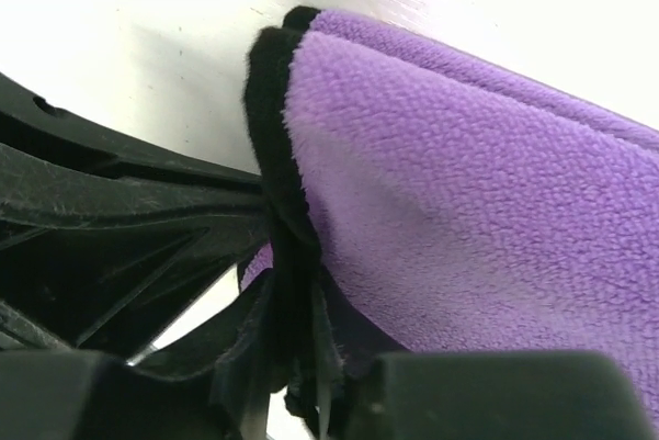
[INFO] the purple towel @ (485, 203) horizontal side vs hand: right
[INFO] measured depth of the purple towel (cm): 10.9
